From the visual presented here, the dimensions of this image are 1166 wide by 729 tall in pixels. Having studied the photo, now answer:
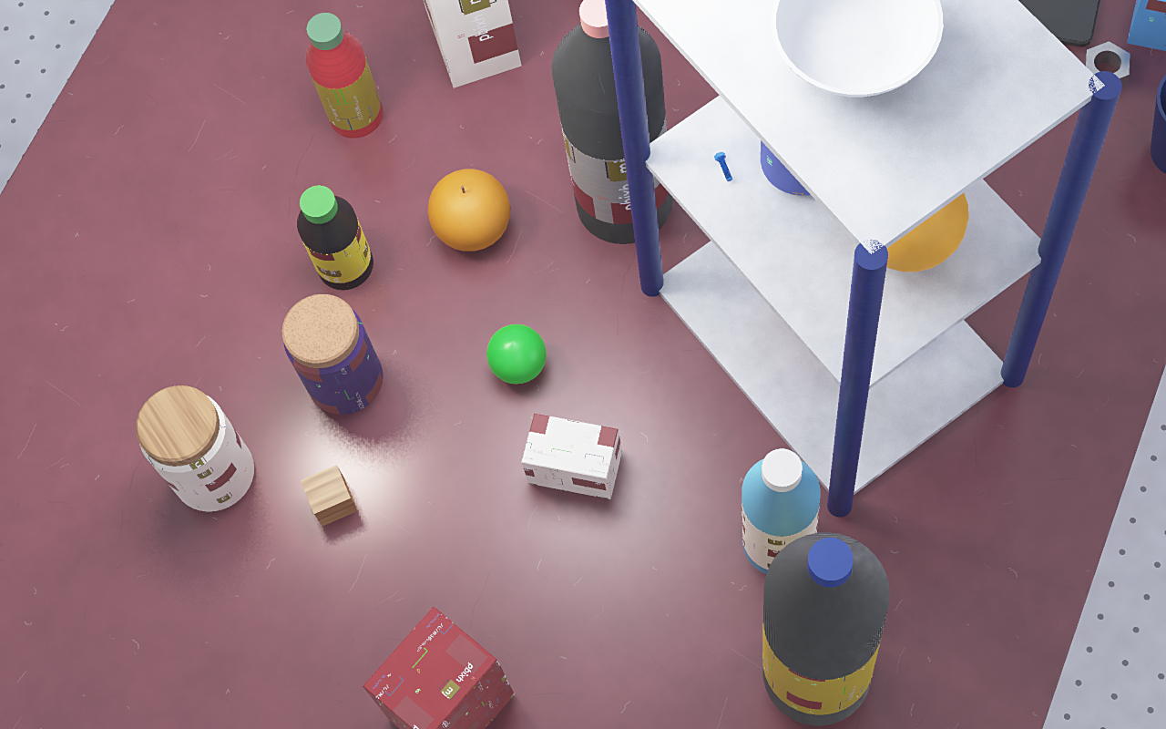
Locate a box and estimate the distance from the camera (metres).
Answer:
(572,456), 1.602 metres

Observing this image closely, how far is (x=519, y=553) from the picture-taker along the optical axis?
5.345 ft

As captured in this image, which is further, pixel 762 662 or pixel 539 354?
pixel 539 354

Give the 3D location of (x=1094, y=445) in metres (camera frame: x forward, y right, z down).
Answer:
(1.625, 0.431, 0.068)

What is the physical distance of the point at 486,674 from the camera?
1478mm

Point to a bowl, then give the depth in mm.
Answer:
(856,42), 1238 mm

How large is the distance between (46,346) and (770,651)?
733 mm

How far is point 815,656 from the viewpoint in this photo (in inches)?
53.19

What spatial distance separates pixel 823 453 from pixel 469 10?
1.642 feet

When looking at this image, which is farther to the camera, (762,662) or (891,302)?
(762,662)

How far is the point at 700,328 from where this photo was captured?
168.8 cm

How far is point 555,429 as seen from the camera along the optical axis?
1612 mm

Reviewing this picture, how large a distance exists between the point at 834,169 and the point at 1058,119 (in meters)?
0.144

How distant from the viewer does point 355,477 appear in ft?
5.473

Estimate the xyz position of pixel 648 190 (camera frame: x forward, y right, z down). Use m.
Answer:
(1.533, 0.052, -0.138)

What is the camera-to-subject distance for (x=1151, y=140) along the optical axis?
1708mm

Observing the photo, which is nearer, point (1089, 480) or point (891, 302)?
point (891, 302)

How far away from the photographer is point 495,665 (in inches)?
58.29

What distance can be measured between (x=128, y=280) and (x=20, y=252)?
110 millimetres
